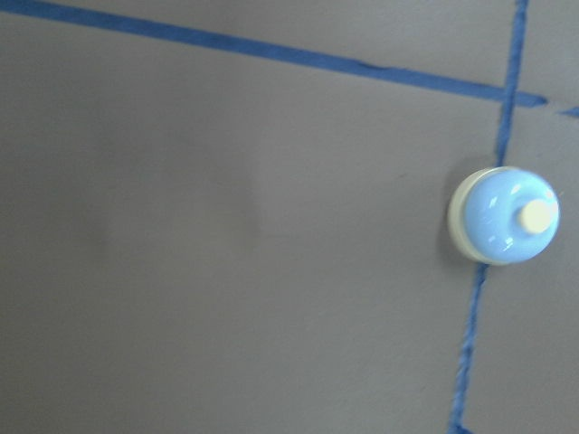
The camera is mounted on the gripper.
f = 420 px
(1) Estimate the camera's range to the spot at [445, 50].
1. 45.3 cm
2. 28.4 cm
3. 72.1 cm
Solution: 2.
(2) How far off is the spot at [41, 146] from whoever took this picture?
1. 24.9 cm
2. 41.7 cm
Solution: 1.
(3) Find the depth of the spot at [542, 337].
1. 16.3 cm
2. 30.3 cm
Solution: 2.
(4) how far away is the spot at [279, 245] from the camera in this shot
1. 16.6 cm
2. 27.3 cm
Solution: 2.
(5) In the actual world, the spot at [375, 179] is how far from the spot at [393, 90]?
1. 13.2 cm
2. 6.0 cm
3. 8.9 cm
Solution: 2.
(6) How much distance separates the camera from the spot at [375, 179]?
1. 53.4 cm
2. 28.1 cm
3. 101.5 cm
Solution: 2.
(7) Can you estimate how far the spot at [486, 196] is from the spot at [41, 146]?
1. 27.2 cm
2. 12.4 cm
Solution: 1.
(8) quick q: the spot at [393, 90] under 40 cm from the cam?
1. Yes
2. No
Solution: 1.
